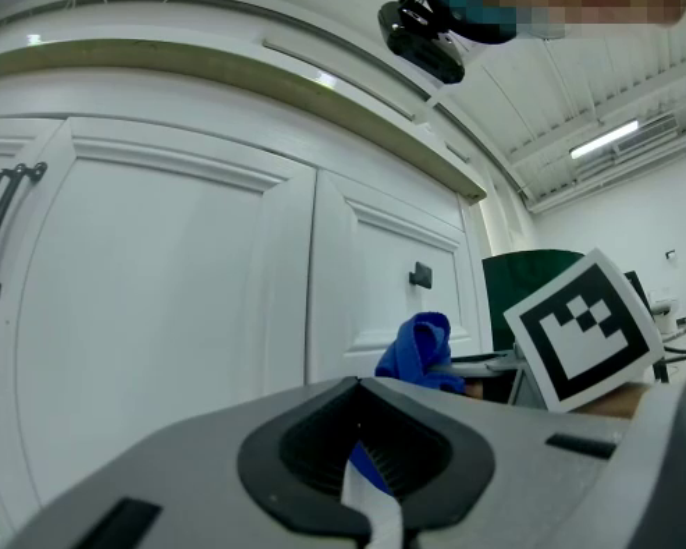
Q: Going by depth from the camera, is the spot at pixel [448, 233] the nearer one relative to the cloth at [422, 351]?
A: No
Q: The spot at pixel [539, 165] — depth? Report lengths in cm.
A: 236.9 cm
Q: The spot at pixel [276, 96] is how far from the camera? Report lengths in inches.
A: 8.6 in
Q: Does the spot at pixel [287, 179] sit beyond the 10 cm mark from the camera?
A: Yes
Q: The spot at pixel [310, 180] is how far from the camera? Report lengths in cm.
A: 21.8 cm
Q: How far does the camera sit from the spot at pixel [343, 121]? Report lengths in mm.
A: 260 mm
